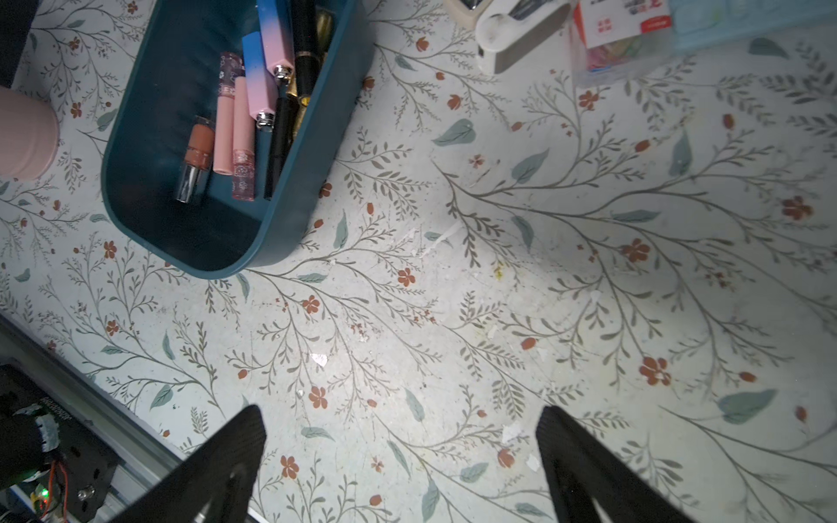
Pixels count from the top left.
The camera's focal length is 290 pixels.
In the photo, does the storage box near (225, 235) appear to the left of the hand?
(A) Yes
(B) No
-> A
How far does the TCP still need to travel forward to reach the level of the storage box near (225, 235)?
(A) 75.7 centimeters
(B) 9.2 centimeters
(C) 18.5 centimeters
(D) 37.4 centimeters
-> C
